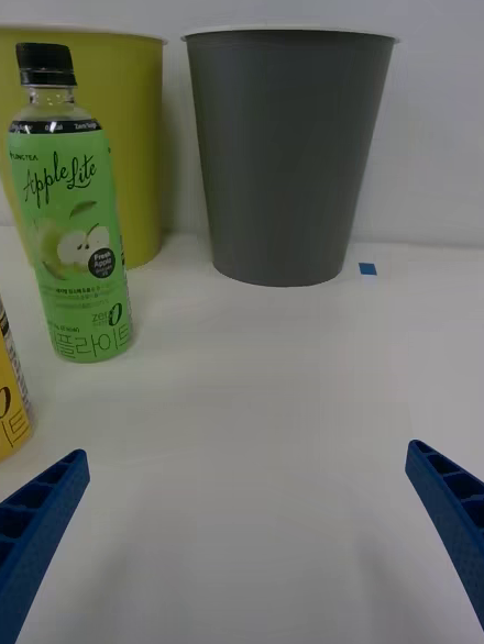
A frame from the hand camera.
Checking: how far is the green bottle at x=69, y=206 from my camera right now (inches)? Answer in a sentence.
From the viewpoint of this photo, the green bottle at x=69, y=206 is 10.7 inches away.
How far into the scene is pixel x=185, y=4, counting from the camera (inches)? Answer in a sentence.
From where the picture was taken, pixel x=185, y=4 is about 19.2 inches away.
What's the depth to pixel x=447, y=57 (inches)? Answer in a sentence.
Pixel x=447, y=57 is at a depth of 19.2 inches.
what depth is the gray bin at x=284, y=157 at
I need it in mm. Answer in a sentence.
The range from the camera to the gray bin at x=284, y=157 is 391 millimetres.
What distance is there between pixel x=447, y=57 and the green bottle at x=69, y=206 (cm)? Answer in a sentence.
The segment joining pixel x=447, y=57 and the green bottle at x=69, y=206 has a length of 46.2 centimetres.
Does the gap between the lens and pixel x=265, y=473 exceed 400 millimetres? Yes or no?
No.
